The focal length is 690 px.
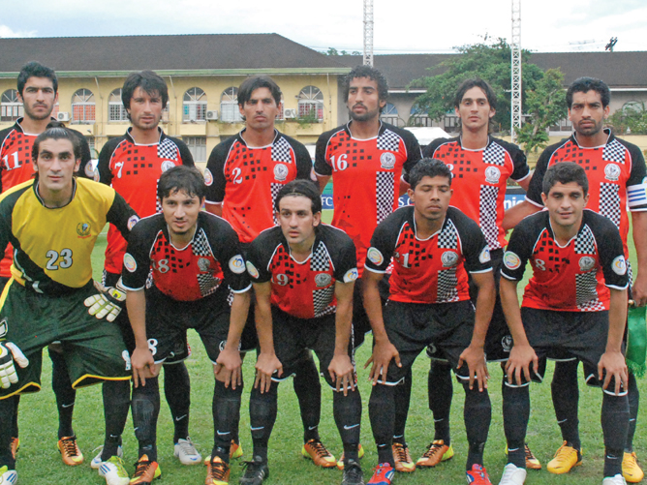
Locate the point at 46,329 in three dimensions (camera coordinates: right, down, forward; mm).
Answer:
(-1658, 520, 4055)

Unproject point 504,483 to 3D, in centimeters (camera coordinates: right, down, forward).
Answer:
(104, 139, 396)

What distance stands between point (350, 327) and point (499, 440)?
1.51 metres

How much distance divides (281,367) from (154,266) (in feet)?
3.27

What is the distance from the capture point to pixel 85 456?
14.7 ft

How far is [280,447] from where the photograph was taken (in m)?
4.68

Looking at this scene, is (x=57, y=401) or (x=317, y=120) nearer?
(x=57, y=401)

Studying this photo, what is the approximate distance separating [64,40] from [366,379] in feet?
151

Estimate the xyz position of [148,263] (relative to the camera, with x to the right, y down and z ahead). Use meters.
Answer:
(-1.05, 0.13, 4.11)

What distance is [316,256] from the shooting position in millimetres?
4097

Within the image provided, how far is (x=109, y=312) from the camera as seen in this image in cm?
422

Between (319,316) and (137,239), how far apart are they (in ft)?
3.95

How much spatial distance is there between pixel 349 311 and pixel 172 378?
136 cm

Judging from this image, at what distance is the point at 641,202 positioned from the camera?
442 centimetres

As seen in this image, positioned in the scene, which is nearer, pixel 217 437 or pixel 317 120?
pixel 217 437

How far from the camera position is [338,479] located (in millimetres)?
4169

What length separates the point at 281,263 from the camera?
4125 mm

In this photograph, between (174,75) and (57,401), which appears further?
(174,75)

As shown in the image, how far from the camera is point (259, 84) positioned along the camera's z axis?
184 inches

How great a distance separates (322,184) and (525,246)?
157 cm

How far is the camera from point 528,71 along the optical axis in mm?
43944
